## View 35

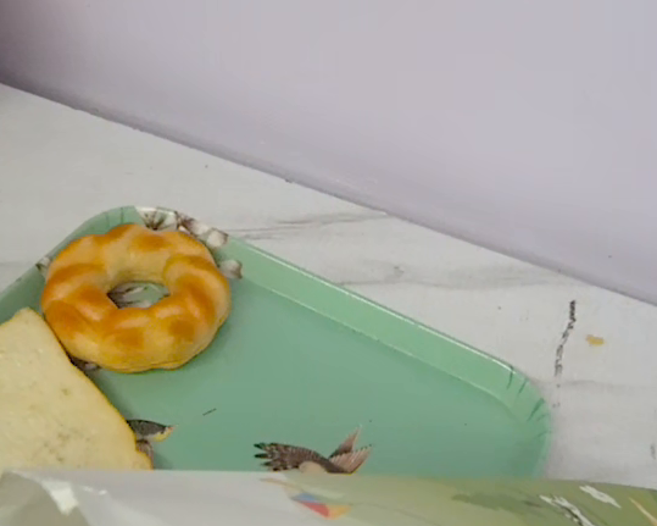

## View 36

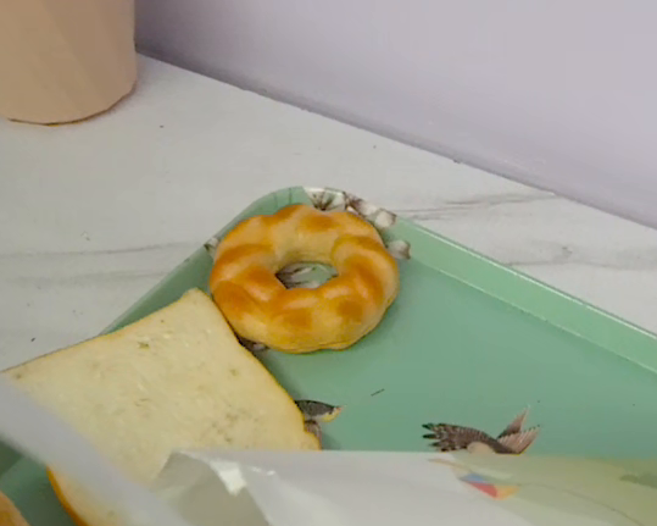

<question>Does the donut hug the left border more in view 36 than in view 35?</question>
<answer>no</answer>
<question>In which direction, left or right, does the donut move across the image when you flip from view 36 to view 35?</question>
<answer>left</answer>
